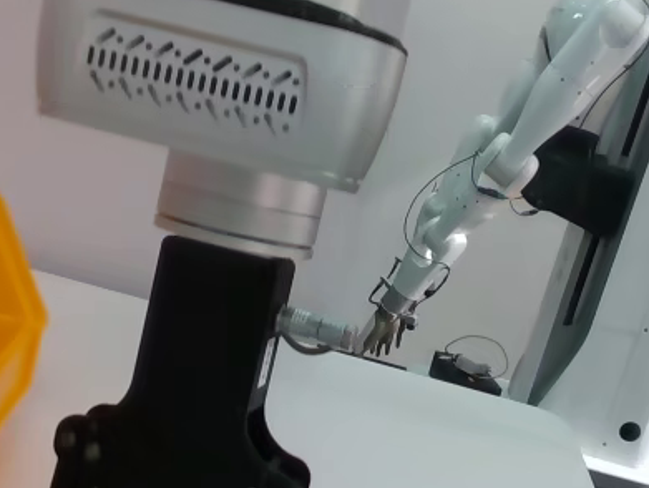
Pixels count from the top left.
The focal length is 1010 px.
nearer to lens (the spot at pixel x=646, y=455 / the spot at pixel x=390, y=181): spot at pixel x=646, y=455
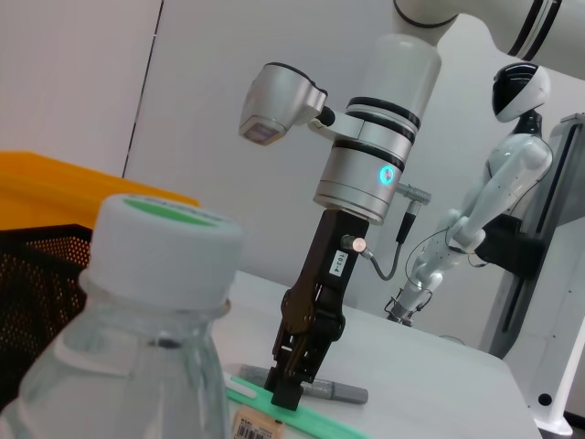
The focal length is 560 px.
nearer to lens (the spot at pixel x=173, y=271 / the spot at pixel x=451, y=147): spot at pixel x=173, y=271
